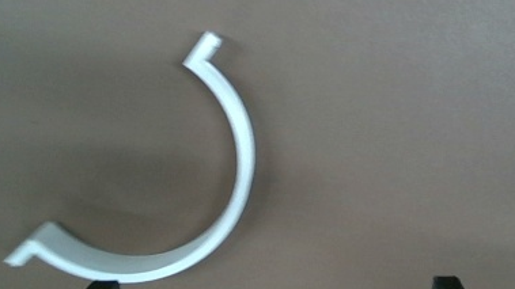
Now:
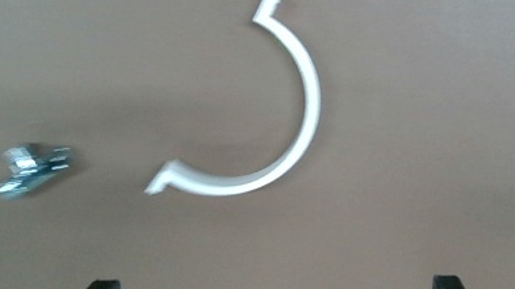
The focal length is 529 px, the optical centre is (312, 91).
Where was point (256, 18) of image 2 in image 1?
[187, 62]
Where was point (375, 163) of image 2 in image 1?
[313, 266]
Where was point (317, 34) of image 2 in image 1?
[265, 92]
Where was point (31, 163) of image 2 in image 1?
out of view
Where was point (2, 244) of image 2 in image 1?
out of view
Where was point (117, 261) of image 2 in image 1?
out of view
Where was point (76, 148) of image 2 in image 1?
out of view
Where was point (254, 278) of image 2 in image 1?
out of view
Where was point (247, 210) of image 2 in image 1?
out of view
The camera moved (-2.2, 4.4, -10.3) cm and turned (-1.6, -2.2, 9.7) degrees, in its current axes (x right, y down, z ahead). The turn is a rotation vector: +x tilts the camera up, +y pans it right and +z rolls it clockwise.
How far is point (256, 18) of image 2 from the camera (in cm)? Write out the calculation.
In image 1: (187, 62)
Lens distortion: small
Without the rotation = (187, 62) rotated by (1.6, 2.2, -9.7) degrees = (204, 67)
Disparity in x = 204 - 256 = -52 px
Pixels from centre = 204 - 312 = -108 px
Depth = (focal length · move right - pixels from centre · move ahead) / disparity = (529 · (-2.2) - (-108) · (-10.3)) / (-52) = (-1163.8 - 1112.4) / (-52) = -2276.2 / (-52) = 43.8 cm
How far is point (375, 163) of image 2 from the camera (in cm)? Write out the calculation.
In image 1: (313, 266)
Lens distortion: small
Without the rotation = (313, 266) rotated by (1.6, 2.2, -9.7) degrees = (361, 246)
Disparity in y = 246 - 163 = 83 px
Pixels from centre = 246 - 91 = 155 px
Depth = (focal length · move down - pixels from centre · move ahead) / disparity = (529 · 4.4 - 155 · (-10.3)) / 83 = (2327.6 - (-1596.5)) / 83 = 3924.1 / 83 = 47.3 cm
